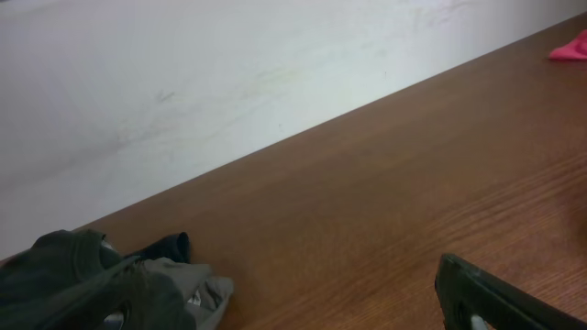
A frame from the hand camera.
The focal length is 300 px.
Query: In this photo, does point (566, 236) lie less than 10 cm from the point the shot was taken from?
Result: no
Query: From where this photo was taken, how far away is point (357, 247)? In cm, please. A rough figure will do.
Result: Its depth is about 33 cm.
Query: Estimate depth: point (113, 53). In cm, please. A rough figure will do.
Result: 50 cm.
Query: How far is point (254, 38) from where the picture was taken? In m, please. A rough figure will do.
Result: Maybe 0.56 m.
